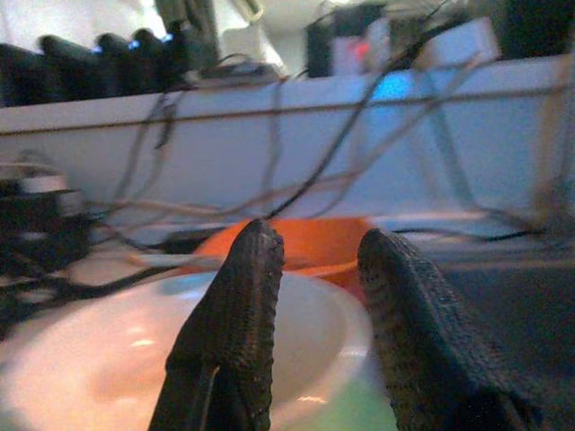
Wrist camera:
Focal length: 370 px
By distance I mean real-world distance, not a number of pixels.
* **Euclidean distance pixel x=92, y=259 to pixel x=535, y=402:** 57.3 cm
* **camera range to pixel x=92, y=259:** 52.7 cm
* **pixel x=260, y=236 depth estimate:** 8.9 cm
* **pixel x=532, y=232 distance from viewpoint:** 49.3 cm
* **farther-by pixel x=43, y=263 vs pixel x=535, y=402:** 43.2 cm
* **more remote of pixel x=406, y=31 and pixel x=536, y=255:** pixel x=406, y=31
